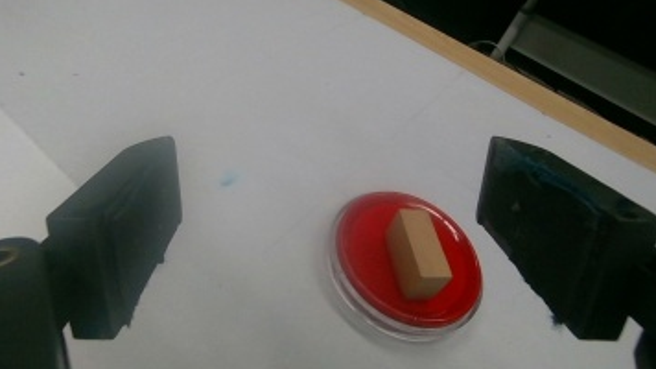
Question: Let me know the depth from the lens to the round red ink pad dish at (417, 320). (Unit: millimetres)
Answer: 177

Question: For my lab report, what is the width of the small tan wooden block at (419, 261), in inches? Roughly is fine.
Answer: 1

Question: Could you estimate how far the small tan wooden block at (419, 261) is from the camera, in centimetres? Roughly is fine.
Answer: 17

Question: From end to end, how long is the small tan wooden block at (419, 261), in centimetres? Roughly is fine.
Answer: 4

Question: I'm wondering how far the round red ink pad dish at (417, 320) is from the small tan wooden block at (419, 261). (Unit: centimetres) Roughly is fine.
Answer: 3

